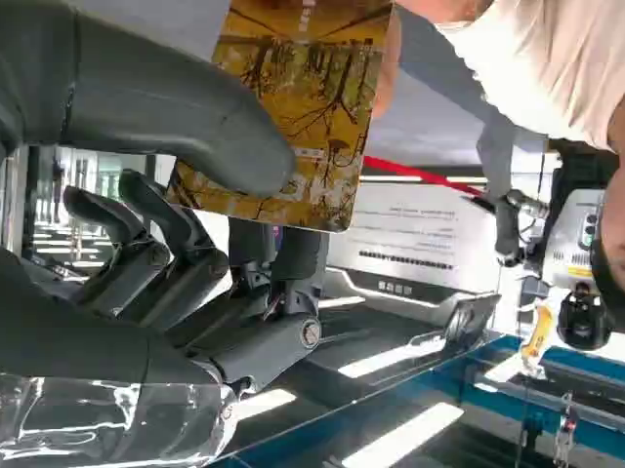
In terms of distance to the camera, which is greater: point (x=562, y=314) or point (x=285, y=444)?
Point (x=285, y=444).
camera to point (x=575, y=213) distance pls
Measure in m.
1.67 m.
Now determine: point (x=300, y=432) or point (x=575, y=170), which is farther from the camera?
Point (x=300, y=432).
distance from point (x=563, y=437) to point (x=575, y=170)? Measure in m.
1.04 m.
